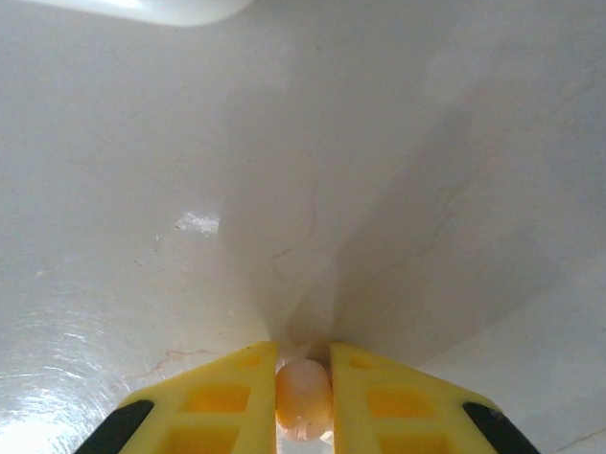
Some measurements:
At which pixel can you see the table, and how far away, in cm?
(140, 188), 7.1 centimeters

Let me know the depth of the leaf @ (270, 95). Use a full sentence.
I don't see any leaf in this image.

distance from camera to pixel (251, 224)? Use a full sentence.
Pixel (251, 224) has a depth from the camera of 7.3 centimeters.

How far back from the lens is pixel (82, 182)? Use a full sentence.
The camera sees pixel (82, 182) at a depth of 7.2 centimeters.

